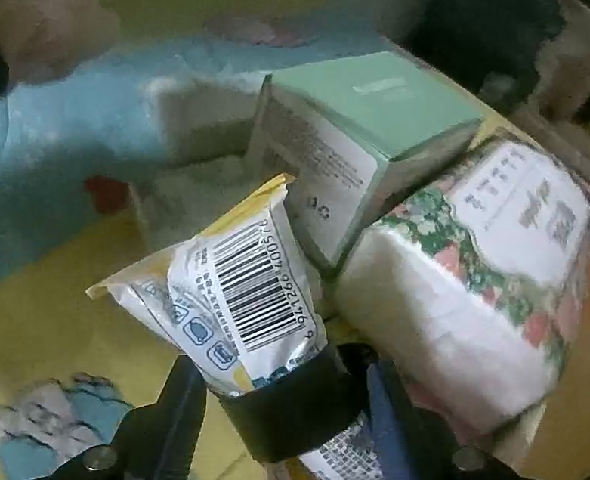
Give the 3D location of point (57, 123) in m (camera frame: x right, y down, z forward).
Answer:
(-0.129, -0.064, 0.225)

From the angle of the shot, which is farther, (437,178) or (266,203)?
(437,178)

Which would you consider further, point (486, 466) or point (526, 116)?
point (526, 116)

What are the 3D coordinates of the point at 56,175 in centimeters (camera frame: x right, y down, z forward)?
(-11.3, -3.1, 19.9)

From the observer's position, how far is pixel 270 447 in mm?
103

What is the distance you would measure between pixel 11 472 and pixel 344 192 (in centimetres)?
15.2

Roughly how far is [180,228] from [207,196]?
19 millimetres

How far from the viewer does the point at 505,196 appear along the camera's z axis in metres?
0.17

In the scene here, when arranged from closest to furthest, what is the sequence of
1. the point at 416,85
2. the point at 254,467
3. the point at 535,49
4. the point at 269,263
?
the point at 269,263, the point at 254,467, the point at 416,85, the point at 535,49

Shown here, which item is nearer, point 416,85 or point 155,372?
point 155,372

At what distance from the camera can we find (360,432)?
0.10 metres

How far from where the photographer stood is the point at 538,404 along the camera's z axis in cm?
13.4

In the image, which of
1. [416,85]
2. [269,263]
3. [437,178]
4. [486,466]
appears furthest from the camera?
[416,85]

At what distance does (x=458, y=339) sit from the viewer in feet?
0.48

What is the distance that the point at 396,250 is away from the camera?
0.480 feet

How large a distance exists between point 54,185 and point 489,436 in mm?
216

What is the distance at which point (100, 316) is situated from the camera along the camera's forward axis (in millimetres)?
160

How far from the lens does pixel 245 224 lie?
0.11 meters

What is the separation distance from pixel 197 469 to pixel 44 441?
0.167ft

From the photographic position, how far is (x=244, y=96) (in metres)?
0.23

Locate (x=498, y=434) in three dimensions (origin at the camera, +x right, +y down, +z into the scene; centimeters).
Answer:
(7.7, 7.3, 15.3)

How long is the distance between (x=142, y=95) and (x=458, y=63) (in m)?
0.82

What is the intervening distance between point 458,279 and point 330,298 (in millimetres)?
62
